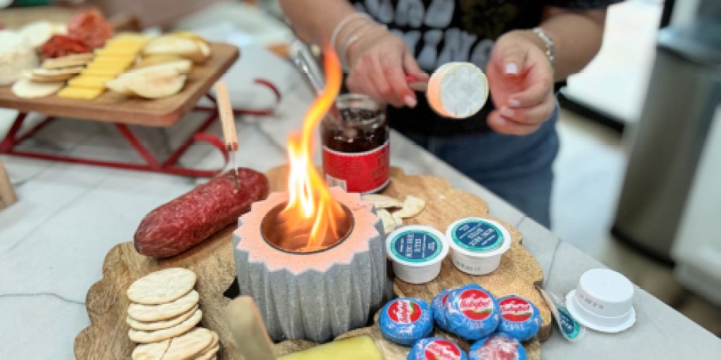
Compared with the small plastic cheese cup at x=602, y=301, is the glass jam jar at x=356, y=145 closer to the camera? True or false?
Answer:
false
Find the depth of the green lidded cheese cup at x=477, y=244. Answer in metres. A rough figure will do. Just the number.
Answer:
0.72
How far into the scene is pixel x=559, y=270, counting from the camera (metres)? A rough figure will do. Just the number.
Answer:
0.74
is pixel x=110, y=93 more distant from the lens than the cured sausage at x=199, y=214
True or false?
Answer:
true
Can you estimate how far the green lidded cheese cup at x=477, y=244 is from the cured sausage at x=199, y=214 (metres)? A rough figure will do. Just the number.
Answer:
0.27
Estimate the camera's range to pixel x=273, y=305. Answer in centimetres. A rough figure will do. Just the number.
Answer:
66
